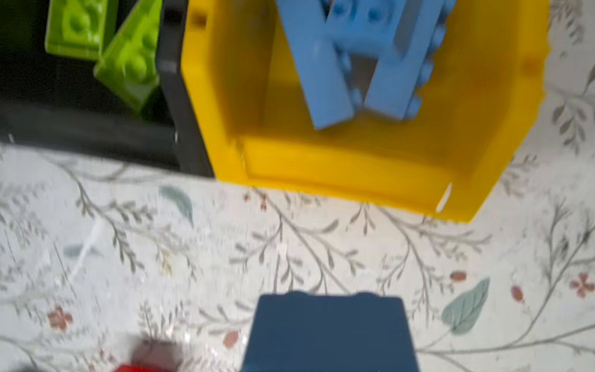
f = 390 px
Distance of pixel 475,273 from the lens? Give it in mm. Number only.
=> 201
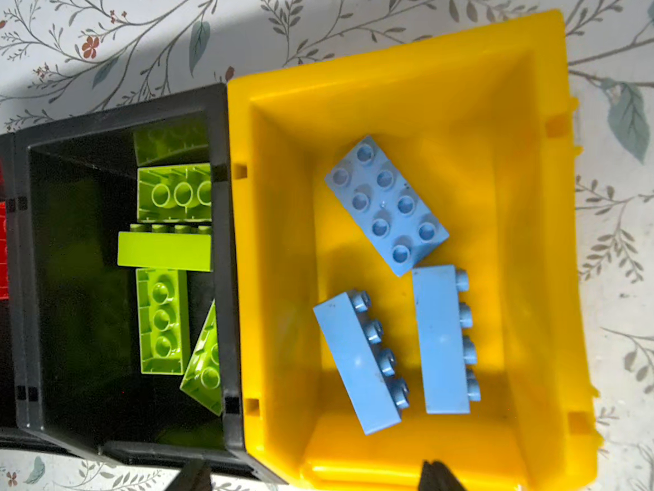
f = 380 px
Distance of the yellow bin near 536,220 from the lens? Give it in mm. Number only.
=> 131
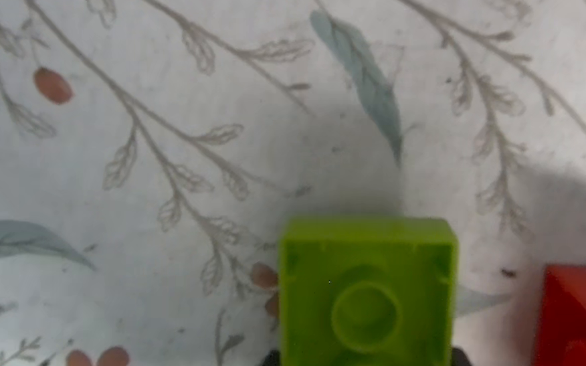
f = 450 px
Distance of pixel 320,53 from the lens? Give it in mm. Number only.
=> 92
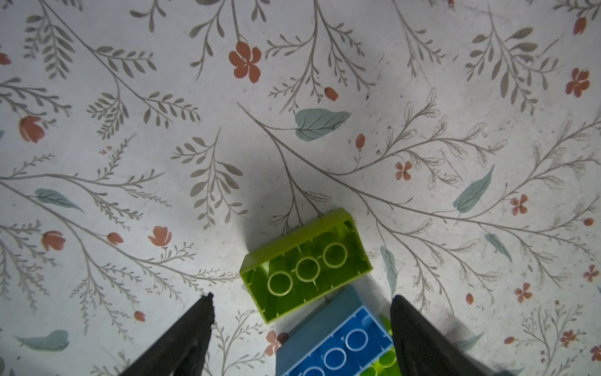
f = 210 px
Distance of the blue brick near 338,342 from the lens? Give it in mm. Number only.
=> 122
